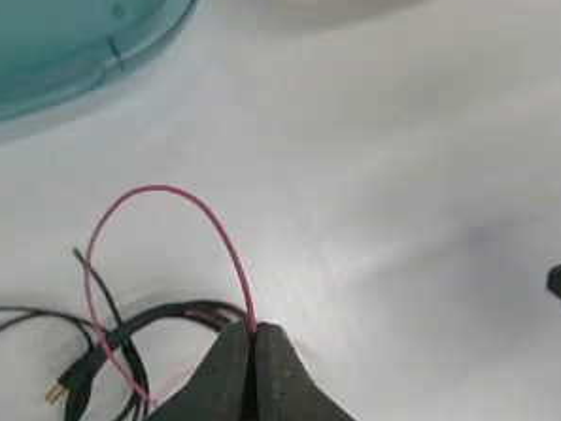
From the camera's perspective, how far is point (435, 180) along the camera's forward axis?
0.510 m

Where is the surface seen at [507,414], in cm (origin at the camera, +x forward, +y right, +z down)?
(49.2, 15.2, 13.7)

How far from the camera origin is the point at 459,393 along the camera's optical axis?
0.490 meters

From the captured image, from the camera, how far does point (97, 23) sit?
497 millimetres

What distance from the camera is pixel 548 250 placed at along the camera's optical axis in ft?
1.682

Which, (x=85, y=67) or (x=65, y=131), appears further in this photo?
(x=65, y=131)

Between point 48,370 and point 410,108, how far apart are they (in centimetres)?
29.7

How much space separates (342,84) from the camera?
0.513m

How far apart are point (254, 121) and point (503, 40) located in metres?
0.188

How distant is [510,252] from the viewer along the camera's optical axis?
509mm

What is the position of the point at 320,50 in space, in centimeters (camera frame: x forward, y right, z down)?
(51.5, 2.7, -10.9)

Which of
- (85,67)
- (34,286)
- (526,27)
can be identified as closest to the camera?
(85,67)

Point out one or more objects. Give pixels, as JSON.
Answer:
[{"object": "thin pinkish-red wire", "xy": [157, 187]}]

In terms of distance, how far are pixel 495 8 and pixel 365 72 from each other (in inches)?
4.24

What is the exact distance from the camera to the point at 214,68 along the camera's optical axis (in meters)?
0.504

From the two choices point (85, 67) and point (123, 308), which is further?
point (123, 308)

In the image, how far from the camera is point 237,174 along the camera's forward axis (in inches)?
19.46

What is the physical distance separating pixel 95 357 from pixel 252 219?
13.4 centimetres
